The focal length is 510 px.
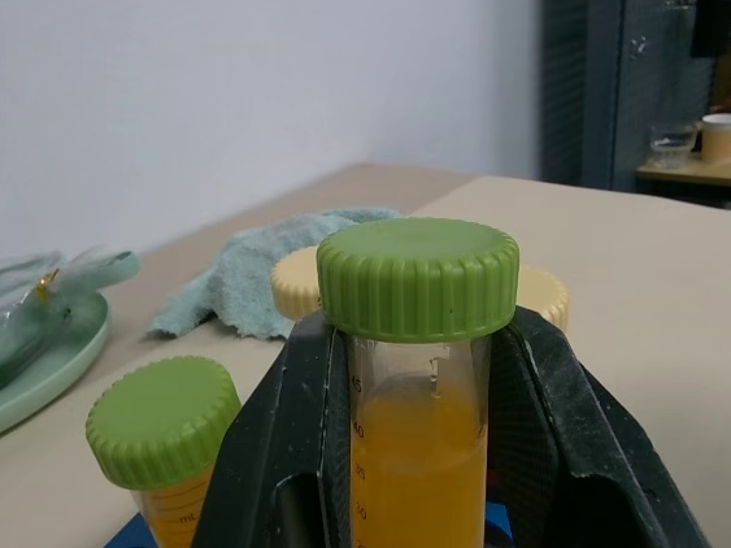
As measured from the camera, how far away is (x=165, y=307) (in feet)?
1.26

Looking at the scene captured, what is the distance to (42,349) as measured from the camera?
1.147 feet

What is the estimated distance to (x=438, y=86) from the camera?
0.84 m

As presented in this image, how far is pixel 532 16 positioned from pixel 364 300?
1094mm

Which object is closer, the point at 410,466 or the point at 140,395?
the point at 410,466

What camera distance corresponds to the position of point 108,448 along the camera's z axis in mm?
110

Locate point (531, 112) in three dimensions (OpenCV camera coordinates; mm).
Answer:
(346, -337, 1064)

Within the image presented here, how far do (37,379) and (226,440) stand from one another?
330 mm

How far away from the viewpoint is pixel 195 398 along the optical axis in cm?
11.9

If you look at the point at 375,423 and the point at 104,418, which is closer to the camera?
the point at 375,423

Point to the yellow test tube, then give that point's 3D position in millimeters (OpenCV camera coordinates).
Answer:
[418,455], at (9, 30, 84)

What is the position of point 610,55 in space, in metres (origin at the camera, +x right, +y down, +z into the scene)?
(0.440, -0.394, 0.912)

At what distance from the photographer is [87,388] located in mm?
331

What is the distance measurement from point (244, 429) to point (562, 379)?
42 mm

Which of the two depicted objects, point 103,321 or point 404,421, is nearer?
point 404,421

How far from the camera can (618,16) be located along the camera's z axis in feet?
2.89

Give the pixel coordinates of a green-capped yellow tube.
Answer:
[418, 390]

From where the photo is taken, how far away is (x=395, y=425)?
3.25 inches

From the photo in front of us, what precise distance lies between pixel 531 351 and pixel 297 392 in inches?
1.31
